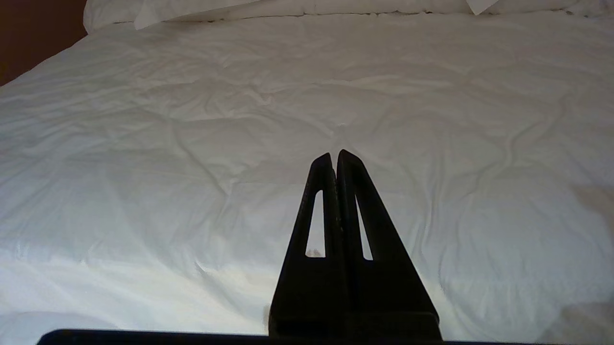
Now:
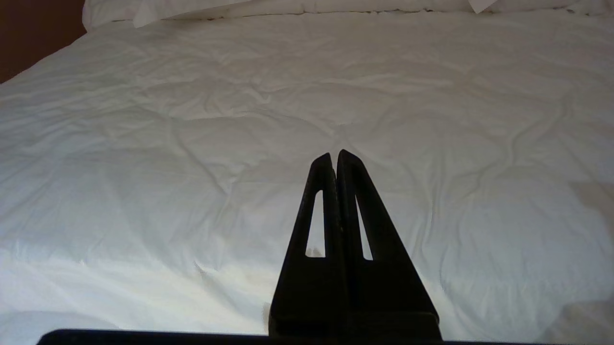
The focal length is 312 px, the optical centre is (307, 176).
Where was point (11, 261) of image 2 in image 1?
[12, 262]
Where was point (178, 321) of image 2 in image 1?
[178, 321]
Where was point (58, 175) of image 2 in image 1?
[59, 176]
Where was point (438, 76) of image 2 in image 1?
[437, 77]
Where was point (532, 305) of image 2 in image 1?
[531, 305]
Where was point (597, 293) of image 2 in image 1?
[596, 293]
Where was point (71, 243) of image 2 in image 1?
[72, 244]
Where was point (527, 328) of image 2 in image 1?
[526, 328]
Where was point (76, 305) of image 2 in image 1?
[76, 306]
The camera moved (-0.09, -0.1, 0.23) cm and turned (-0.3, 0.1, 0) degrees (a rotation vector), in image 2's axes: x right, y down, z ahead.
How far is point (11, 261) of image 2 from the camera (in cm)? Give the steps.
Match in image 1: (12, 262)
Lens distortion: small
With the camera's turn undone = (12, 262) rotated by (0.3, -0.1, 0) degrees = (11, 260)
Disparity in y = 260 - 261 = -1 px, too small to triangulate
Depth ≈ 42.8 cm
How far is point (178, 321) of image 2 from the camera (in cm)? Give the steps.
Match in image 1: (178, 321)
Lens distortion: small
With the camera's turn undone = (178, 321) rotated by (0.3, -0.1, 0) degrees = (178, 319)
Disparity in y = 319 - 321 = -2 px, too small to triangulate
Depth ≈ 43.1 cm
